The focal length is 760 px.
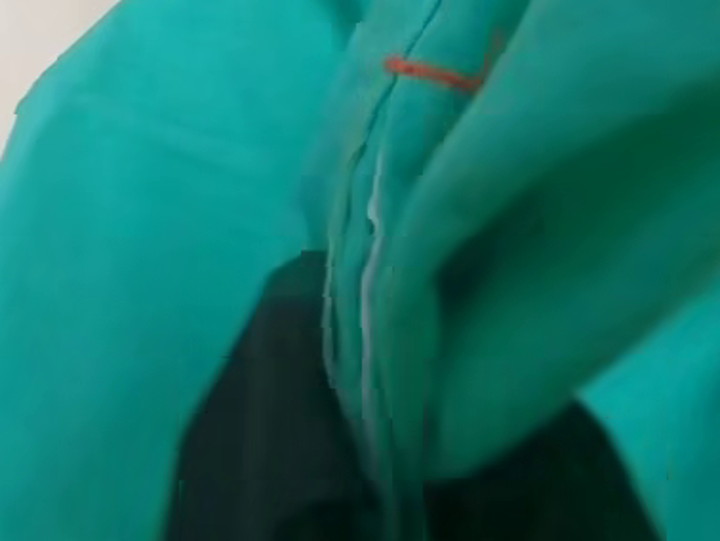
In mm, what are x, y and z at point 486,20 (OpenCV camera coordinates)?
(12, -23, 68)

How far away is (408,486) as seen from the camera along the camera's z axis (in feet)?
0.21

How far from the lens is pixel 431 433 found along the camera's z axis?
63 millimetres

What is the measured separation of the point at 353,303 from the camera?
0.218 feet

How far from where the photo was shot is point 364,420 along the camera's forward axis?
0.06m

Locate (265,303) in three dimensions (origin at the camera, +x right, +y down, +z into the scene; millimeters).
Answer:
(-9, 3, 69)

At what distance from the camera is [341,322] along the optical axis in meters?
0.07

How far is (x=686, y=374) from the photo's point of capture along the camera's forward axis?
116 millimetres

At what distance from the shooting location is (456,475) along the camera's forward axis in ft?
0.21

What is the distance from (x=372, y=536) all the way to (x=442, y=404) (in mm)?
12

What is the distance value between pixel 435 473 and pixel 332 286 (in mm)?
18

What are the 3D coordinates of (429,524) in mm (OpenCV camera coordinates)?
(6, 21, 65)

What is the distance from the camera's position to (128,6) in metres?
0.13

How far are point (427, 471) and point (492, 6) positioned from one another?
1.63 inches

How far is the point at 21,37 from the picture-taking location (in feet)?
0.61
